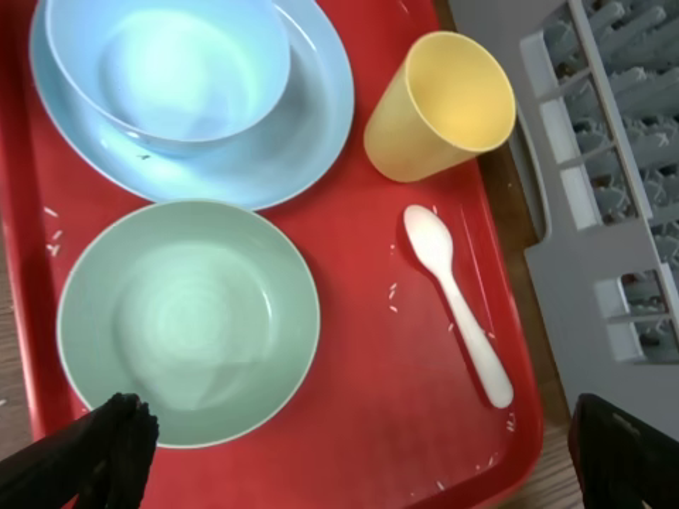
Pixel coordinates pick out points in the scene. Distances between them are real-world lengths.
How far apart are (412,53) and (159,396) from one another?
23.4 cm

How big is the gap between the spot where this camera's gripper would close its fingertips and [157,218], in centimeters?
17.6

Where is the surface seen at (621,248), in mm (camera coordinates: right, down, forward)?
(186, -4, 292)

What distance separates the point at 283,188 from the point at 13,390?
0.177 meters

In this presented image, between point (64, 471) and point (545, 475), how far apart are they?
35.1 cm

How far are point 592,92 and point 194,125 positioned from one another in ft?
0.855

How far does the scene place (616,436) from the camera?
7.6cm

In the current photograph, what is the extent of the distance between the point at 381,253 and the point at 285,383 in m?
0.117

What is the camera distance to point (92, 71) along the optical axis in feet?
0.894

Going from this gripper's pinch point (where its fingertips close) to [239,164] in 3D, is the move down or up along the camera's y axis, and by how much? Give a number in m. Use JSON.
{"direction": "up", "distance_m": 0.090}

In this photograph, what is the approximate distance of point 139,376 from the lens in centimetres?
24.9

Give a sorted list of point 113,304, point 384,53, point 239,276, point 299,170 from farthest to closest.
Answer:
point 384,53, point 299,170, point 239,276, point 113,304

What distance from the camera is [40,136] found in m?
0.259

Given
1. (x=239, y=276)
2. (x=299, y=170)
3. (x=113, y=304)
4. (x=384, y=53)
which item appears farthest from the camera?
(x=384, y=53)

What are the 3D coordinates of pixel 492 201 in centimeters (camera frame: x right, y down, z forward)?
(12.4, -4.3, 36.6)

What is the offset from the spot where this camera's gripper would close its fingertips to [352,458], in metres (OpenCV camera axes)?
(0.005, 0.092, 0.186)

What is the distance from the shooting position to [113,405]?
8.7 centimetres

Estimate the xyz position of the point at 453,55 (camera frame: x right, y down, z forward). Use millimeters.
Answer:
(70, -122, 278)

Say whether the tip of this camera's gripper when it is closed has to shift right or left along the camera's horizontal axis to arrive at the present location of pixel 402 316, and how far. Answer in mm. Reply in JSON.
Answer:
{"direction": "right", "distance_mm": 39}

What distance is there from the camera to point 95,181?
264 mm

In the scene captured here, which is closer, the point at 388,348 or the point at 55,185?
the point at 55,185

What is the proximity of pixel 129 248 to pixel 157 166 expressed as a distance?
60mm

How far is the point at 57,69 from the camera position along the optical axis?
259 mm

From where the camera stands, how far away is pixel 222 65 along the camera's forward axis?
30.1 centimetres

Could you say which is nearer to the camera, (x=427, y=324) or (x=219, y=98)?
(x=219, y=98)

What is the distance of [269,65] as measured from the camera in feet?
0.941
